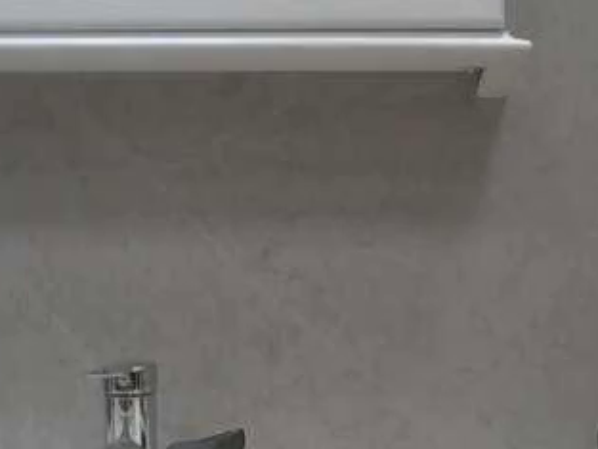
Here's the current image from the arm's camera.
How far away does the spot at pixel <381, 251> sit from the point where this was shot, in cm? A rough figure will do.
69 centimetres.
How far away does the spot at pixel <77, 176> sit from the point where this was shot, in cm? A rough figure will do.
73 centimetres.
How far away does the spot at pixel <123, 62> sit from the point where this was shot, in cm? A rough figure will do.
63 centimetres.
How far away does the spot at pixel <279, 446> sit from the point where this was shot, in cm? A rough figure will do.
68 centimetres.
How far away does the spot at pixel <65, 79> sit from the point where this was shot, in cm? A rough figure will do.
74 centimetres.
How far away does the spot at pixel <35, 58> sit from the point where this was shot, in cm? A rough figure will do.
63 centimetres.
